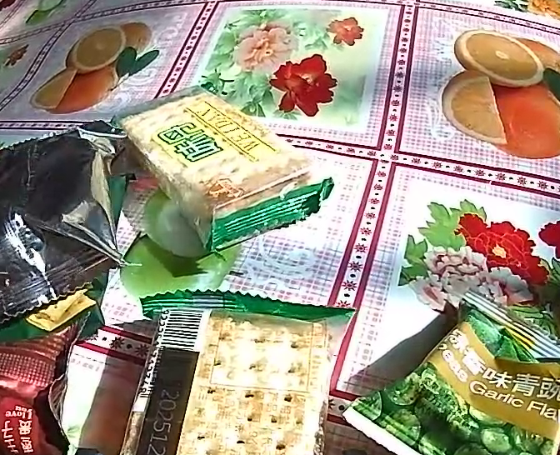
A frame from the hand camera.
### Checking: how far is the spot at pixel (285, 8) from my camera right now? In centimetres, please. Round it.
I'd say 30 centimetres.

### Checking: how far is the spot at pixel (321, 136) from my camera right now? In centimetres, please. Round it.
I'd say 24 centimetres.

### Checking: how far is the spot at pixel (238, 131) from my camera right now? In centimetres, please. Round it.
I'd say 21 centimetres.

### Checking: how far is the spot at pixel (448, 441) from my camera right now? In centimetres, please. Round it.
I'd say 10 centimetres.

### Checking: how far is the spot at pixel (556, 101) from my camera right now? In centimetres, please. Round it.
I'd say 22 centimetres.

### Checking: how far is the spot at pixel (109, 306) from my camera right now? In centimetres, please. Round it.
I'd say 17 centimetres.

